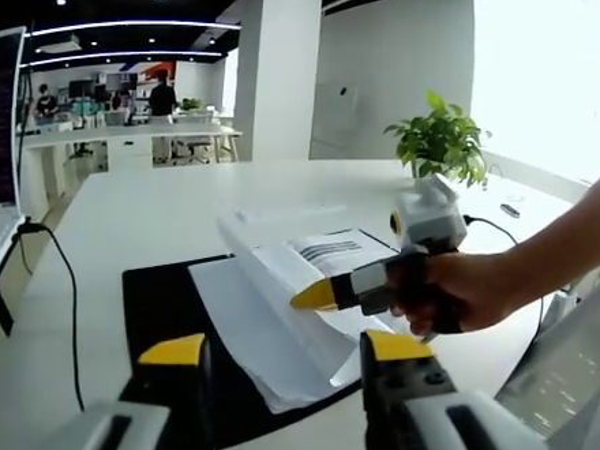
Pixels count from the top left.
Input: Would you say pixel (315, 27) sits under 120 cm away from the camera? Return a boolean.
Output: False
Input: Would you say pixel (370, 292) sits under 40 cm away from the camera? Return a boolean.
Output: True
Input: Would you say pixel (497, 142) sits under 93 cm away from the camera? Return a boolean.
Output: False
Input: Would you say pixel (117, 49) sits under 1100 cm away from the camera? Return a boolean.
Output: True
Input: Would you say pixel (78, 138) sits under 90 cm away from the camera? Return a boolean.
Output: False
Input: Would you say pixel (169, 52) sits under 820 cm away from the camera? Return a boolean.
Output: True
